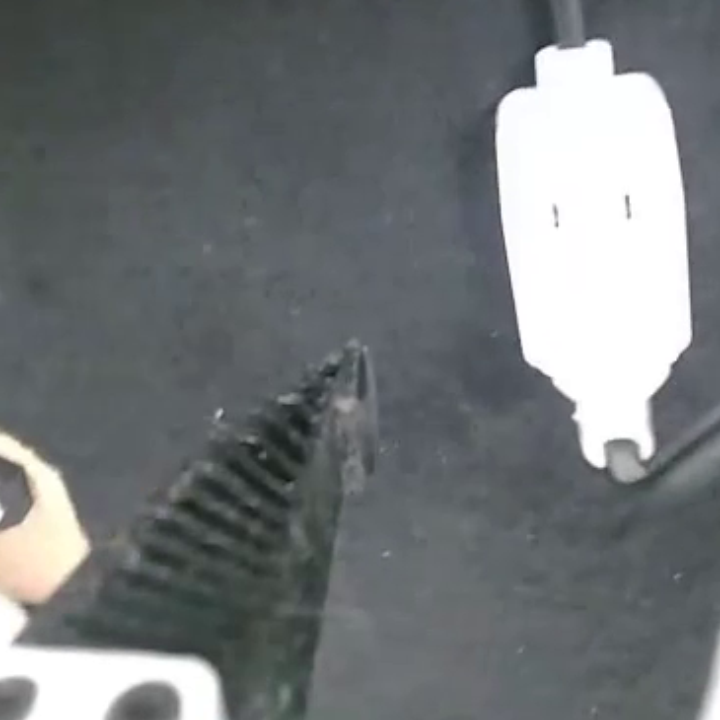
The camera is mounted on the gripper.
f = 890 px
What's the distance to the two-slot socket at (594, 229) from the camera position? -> about 5.9 in
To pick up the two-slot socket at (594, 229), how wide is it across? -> about 1.2 in
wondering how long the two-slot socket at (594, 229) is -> about 2.7 in
